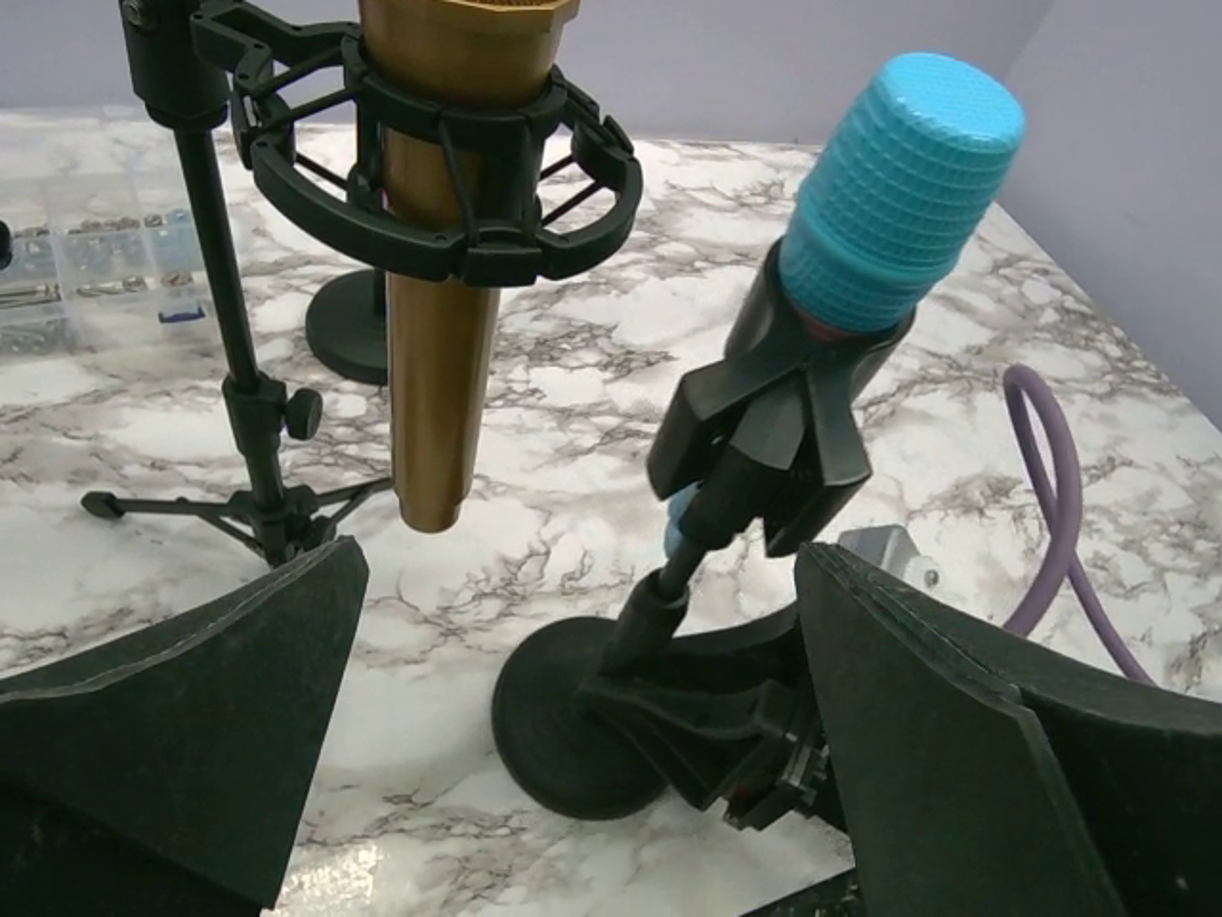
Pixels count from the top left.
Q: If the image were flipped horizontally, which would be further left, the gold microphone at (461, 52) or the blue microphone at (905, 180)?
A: the blue microphone
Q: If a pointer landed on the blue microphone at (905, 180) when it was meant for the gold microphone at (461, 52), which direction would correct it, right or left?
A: left
